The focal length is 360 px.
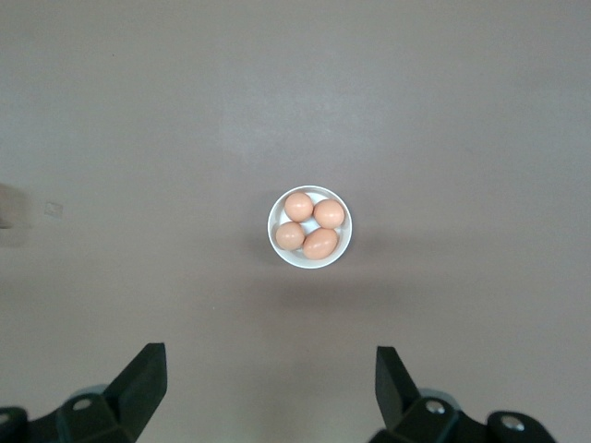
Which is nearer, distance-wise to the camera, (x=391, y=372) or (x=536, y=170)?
(x=391, y=372)

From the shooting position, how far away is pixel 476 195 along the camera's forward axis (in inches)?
20.86

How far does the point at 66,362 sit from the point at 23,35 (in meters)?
0.530

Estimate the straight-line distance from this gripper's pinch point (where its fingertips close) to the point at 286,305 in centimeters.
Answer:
41.5

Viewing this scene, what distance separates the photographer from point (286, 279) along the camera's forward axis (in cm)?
56.6

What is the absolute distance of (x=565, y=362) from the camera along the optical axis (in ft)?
1.819

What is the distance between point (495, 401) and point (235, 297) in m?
0.450

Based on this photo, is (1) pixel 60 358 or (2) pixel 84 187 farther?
(1) pixel 60 358

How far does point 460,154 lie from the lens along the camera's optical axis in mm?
523

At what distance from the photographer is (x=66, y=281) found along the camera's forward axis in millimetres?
590

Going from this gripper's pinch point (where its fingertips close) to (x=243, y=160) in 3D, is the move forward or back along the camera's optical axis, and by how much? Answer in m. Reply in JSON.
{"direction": "forward", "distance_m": 0.380}

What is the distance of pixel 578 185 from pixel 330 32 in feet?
1.400

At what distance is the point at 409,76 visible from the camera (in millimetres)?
513

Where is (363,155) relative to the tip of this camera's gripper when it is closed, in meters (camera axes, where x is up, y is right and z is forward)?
(0.160, 0.108, 0.369)

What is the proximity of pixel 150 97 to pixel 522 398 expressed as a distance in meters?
0.751

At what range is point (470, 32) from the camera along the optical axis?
19.68 inches

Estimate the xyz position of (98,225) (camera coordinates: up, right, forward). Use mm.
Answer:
(-4, -322, 573)

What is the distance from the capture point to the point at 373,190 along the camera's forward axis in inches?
21.19

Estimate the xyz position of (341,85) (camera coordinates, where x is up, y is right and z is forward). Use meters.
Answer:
(0.201, 0.063, 0.521)

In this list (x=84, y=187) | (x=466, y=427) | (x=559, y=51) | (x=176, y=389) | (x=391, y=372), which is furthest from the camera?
(x=176, y=389)

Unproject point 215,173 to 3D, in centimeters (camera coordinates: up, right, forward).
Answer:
(7.7, -12.6, 55.0)

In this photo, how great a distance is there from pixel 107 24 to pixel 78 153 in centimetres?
20.0

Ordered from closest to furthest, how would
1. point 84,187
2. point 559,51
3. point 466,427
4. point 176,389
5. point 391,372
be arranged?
point 466,427, point 391,372, point 559,51, point 84,187, point 176,389

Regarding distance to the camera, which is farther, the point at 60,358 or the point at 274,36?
the point at 60,358

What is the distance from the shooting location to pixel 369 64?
20.24 inches

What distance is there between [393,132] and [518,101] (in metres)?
0.181

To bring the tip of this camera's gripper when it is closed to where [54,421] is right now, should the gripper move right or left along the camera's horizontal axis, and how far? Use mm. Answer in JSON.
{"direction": "left", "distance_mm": 60}
